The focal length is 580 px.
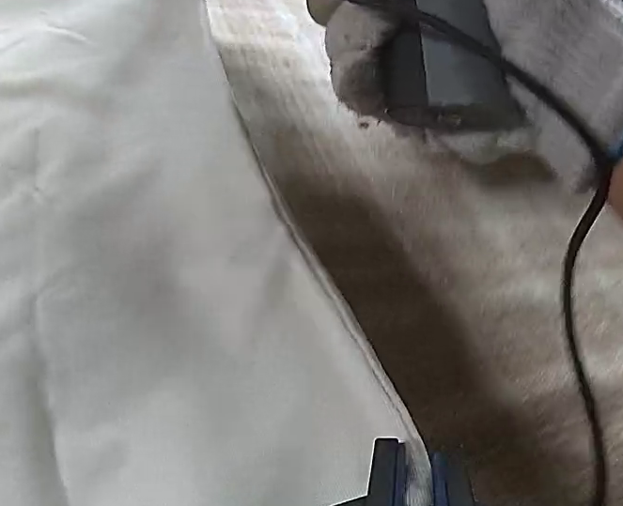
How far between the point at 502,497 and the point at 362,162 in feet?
0.51

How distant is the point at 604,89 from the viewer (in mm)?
156

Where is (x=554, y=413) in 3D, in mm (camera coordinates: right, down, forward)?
(83, 55, 181)

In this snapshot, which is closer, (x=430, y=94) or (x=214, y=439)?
(x=214, y=439)

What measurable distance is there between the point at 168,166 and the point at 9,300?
0.08m

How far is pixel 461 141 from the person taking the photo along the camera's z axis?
0.645 feet

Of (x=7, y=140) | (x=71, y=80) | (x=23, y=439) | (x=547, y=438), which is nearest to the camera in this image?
(x=23, y=439)

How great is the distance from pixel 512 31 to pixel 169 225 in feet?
0.42

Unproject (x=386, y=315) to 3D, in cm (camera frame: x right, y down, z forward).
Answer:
(2.5, 2.1, 19.4)

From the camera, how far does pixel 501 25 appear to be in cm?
17.0

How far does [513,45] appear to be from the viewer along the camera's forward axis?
6.66 inches

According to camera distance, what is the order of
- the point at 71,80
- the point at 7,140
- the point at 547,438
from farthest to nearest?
the point at 71,80
the point at 7,140
the point at 547,438

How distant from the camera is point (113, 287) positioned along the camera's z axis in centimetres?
16.6

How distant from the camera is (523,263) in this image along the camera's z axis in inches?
9.25

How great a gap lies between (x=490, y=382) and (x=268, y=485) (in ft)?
0.30

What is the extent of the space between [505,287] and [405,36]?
106mm

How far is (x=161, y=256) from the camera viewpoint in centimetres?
17.7

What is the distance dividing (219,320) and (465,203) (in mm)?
140

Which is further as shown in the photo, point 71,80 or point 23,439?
point 71,80

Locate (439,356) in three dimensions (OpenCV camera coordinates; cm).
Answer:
(4.3, 3.5, 18.8)

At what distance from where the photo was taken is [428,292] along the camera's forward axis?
0.21m

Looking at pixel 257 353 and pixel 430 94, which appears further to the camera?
pixel 430 94

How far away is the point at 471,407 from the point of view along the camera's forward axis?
17.5 cm
